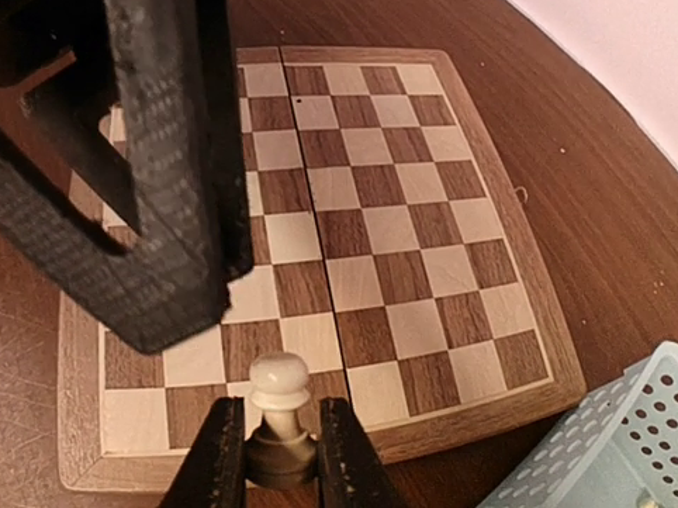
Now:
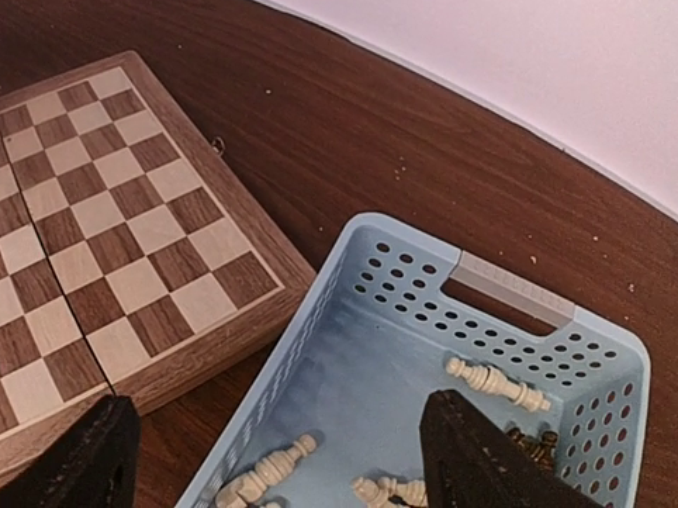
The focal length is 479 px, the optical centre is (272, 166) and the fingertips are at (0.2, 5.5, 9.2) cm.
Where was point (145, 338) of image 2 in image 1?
[410, 392]
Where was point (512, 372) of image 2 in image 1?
out of view
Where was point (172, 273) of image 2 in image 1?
[455, 328]
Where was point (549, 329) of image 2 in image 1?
out of view
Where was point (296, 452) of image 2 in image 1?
out of view
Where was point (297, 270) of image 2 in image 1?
[568, 365]
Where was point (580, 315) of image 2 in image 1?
out of view
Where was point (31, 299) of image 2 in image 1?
[293, 303]
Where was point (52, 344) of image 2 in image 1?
[305, 365]
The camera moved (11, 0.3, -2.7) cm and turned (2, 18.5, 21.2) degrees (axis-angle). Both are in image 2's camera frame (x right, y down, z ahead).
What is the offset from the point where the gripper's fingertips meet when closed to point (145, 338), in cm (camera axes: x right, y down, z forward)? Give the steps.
Match in image 1: (410, 392)
Lens distortion: too large to triangulate
Depth by eye ≈ 25.5 cm
Right of the camera ≈ -7.3 cm
Down from the camera ≈ 9.8 cm
From the fingertips = (right, down, depth) − fingertips = (-7.3, 9.8, 25.5) − (0.2, 5.5, 9.2) = (-7.5, 4.3, 16.3) cm
Is that point where the fingertips would close? no
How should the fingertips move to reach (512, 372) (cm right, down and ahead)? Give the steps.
Match in image 1: out of view, so can't triangulate
Depth by eye ≈ 27.4 cm
Right of the camera ≈ 16.2 cm
Down from the camera ≈ 13.9 cm
From the fingertips = (right, down, depth) − fingertips = (16.2, 13.9, 27.4) − (0.2, 5.5, 9.2) = (16.0, 8.4, 18.2) cm
Is that point where the fingertips would close? no
